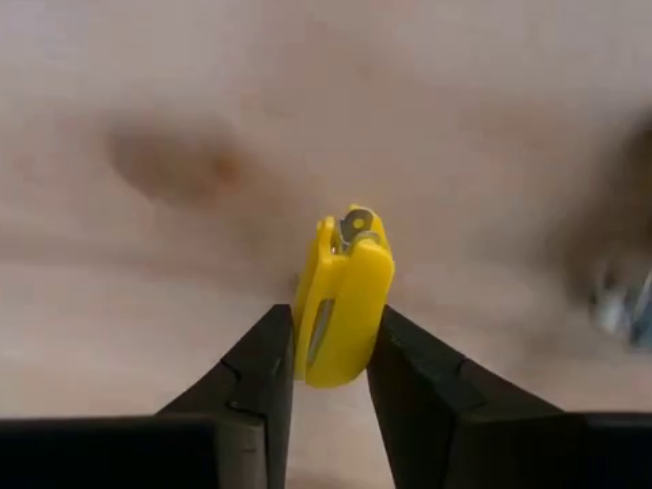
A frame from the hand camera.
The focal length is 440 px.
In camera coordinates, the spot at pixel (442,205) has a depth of 10 centimetres.
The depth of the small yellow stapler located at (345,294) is 9 centimetres.
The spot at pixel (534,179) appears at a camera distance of 10 centimetres.
